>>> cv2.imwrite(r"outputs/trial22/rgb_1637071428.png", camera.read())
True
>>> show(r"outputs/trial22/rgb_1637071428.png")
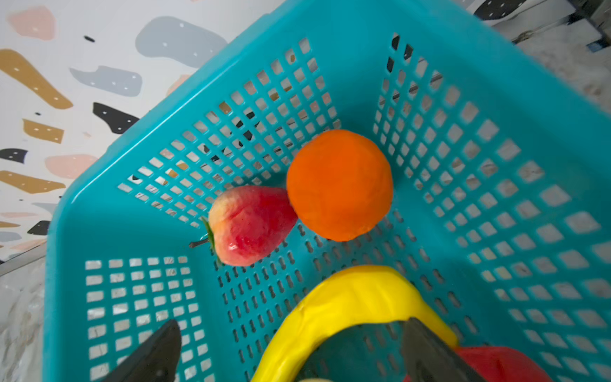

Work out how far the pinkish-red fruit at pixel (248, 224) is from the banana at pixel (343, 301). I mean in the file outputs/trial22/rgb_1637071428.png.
approximately 81 mm
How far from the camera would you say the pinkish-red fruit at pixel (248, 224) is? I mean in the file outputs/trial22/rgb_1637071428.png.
approximately 169 mm
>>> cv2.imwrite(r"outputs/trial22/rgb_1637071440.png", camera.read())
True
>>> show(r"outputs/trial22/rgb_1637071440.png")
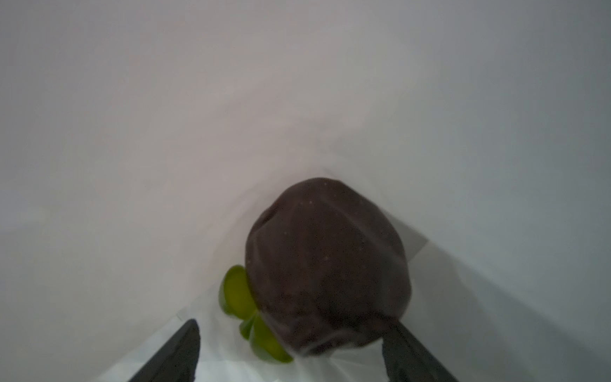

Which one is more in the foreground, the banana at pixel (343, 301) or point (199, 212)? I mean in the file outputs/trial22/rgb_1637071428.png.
the banana at pixel (343, 301)
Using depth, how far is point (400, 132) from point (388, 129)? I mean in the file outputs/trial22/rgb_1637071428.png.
approximately 16 mm
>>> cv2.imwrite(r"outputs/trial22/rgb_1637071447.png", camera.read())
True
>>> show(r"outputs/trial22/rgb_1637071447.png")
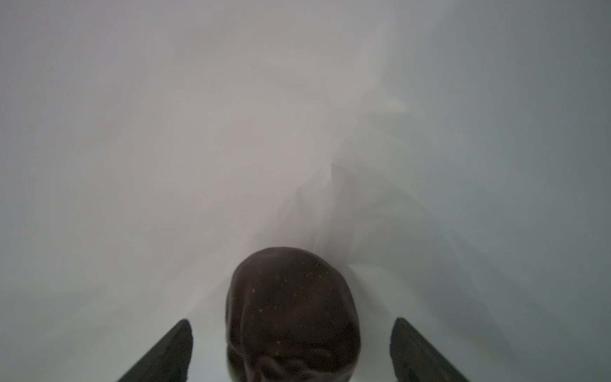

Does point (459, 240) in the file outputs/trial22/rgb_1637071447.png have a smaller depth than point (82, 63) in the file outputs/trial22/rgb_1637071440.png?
yep
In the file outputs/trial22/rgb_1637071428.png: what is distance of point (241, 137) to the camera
approximately 177 mm
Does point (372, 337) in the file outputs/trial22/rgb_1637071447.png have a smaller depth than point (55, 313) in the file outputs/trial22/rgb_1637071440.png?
yep
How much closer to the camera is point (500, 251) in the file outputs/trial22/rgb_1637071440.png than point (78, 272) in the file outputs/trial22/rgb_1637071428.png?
41 mm
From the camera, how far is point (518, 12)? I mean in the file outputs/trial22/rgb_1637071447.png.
approximately 121 mm
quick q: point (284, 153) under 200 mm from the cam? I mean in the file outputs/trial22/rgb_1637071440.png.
yep
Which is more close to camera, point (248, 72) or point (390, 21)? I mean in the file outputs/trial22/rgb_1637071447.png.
point (390, 21)
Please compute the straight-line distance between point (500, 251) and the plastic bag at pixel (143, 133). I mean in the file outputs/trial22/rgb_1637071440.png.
approximately 223 mm
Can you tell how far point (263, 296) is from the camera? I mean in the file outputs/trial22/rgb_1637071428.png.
approximately 200 mm
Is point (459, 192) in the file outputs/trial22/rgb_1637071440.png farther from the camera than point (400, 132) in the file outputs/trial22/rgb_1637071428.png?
nope
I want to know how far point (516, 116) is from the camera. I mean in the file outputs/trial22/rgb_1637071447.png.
approximately 113 mm
